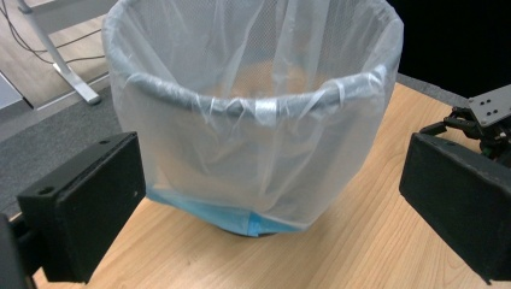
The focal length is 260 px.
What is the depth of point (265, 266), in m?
0.342
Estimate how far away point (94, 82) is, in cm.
156.4
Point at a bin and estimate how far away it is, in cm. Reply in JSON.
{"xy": [253, 121], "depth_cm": 14.1}
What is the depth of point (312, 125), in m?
0.151
